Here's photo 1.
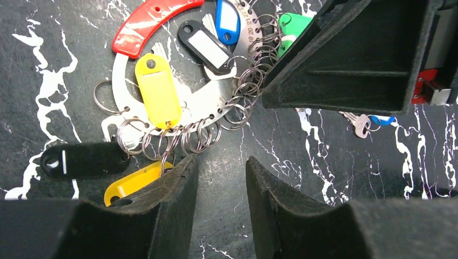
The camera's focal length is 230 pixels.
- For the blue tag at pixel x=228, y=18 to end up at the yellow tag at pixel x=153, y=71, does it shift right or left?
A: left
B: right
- A
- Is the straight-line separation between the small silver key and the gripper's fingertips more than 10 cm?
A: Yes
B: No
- A
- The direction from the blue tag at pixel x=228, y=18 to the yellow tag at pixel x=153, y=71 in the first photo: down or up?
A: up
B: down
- B
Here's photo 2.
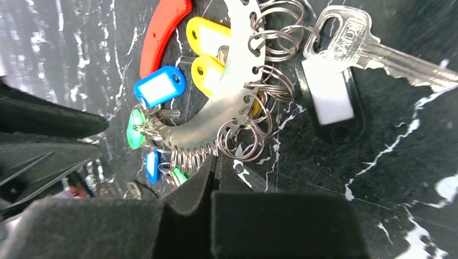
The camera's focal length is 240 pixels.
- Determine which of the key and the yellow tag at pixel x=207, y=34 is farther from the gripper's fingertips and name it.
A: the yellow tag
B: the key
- B
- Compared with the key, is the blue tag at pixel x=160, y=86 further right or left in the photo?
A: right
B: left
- B
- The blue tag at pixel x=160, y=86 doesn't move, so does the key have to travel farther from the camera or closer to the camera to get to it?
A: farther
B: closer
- A
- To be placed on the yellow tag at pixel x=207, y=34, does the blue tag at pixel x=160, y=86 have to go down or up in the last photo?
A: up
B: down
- A
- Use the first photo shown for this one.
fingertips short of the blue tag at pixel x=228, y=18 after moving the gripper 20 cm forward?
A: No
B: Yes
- A
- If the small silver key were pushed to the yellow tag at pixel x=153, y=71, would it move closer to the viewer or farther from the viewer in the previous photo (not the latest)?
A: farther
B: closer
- B
